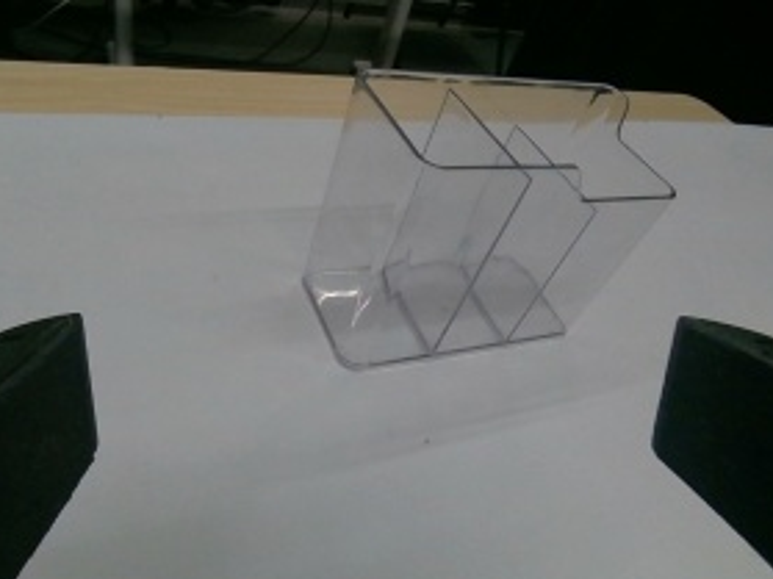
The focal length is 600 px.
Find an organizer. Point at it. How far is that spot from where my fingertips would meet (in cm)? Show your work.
Where the fingertips would meet: pixel (389, 343), depth ~ 11.2 cm
Organizer: pixel (497, 200), depth ~ 20.3 cm
Ahead = object depth - fingertip depth = 20.3 - 11.2 = 9.1 cm
Right of the fingertips ~ 4.5 cm
Down from the fingertips ~ -4.7 cm
Total distance = sqrt(ahead**2 + right**2 + down**2) = sqrt(9.1**2 + 4.5**2 + (-4.7)**2) = 11.2 cm
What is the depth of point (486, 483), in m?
0.234
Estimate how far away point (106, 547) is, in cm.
18.6
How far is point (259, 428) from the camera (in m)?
0.227
